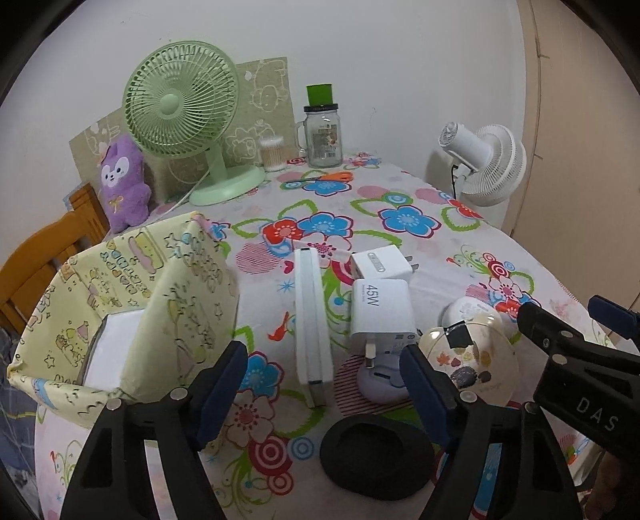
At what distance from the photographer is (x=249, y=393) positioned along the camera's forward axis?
0.162m

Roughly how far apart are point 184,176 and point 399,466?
66.7 centimetres

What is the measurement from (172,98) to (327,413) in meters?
0.435

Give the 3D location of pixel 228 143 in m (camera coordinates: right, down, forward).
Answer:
(-0.231, -0.332, 0.503)

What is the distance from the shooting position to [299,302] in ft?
0.543

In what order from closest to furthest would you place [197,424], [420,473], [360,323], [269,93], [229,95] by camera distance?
[197,424] < [420,473] < [360,323] < [229,95] < [269,93]

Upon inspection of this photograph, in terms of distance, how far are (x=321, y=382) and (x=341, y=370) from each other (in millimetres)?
51

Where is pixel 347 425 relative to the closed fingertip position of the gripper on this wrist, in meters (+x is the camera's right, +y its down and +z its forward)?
(0.015, 0.054, 0.000)

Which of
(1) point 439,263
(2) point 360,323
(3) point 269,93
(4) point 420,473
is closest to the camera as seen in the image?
(4) point 420,473

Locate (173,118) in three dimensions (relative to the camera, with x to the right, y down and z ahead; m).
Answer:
(-0.230, -0.248, 0.266)

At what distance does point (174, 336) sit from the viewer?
0.106 m

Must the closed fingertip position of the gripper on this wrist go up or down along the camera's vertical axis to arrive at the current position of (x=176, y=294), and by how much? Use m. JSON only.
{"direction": "up", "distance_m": 0.027}

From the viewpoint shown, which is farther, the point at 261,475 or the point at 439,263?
the point at 439,263

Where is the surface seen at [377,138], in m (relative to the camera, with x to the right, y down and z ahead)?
(0.160, -0.411, 0.621)

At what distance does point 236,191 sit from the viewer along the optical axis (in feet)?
1.400

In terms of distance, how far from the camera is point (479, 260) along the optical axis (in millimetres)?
239

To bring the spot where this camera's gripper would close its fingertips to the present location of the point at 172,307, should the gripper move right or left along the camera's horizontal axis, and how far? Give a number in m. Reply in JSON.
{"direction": "left", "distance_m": 0.078}

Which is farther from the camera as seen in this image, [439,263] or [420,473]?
[439,263]

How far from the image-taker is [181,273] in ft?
0.412

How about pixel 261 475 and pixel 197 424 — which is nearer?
pixel 197 424

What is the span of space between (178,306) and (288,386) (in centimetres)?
9.4

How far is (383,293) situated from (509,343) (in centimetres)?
10.6

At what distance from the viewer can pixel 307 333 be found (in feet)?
0.485

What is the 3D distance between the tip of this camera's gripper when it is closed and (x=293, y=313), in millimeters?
87

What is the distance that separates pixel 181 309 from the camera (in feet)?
0.390

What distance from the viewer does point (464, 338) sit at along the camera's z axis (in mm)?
148

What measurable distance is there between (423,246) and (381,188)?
17.1 cm
